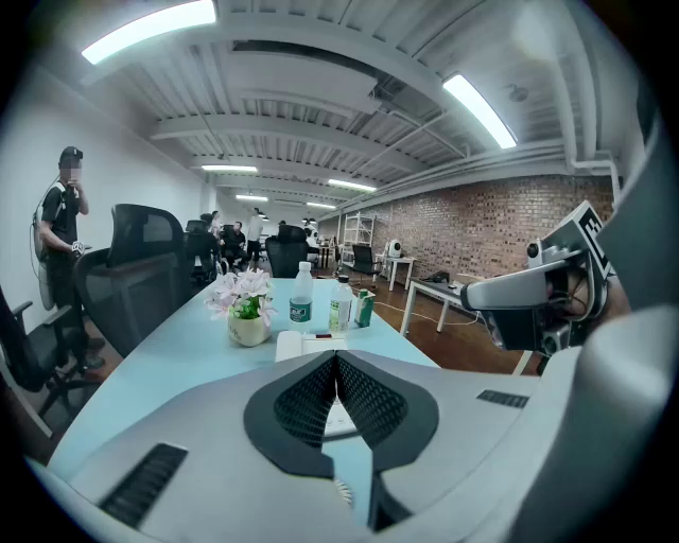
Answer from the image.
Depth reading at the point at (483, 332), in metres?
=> 1.91 metres
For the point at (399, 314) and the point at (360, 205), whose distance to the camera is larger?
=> The point at (360, 205)
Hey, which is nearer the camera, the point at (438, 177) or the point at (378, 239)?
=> The point at (438, 177)
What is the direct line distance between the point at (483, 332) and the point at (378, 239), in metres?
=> 4.09 metres
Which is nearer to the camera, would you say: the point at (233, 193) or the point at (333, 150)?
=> The point at (333, 150)
